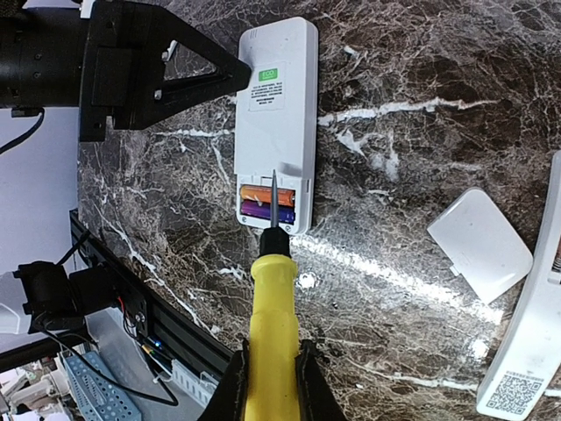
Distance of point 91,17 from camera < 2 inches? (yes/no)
No
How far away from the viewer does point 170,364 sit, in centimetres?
34.4
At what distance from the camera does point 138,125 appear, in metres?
0.145
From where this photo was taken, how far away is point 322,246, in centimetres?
18.9
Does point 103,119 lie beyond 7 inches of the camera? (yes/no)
No
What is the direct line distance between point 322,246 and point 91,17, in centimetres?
17.7
